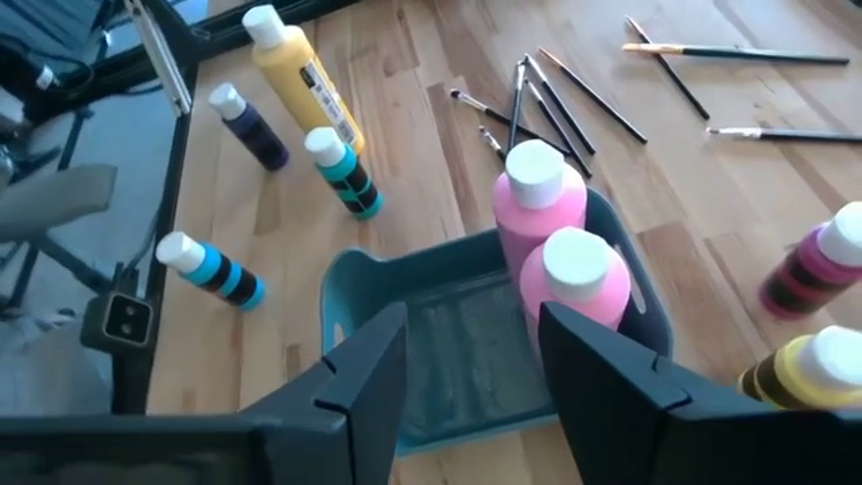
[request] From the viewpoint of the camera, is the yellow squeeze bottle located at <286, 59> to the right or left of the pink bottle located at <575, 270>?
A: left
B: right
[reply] A: left
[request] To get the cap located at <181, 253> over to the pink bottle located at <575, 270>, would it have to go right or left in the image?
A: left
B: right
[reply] B: right
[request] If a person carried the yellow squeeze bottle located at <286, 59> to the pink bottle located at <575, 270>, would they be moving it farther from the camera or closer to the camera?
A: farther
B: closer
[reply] B: closer
